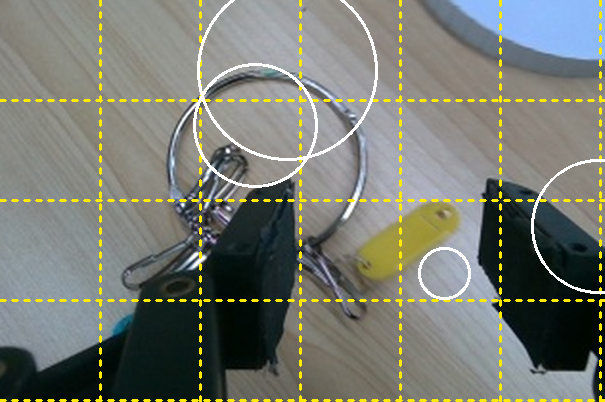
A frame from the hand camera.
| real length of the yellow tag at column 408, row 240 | 4.8 centimeters |
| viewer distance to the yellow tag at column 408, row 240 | 17.1 centimeters |
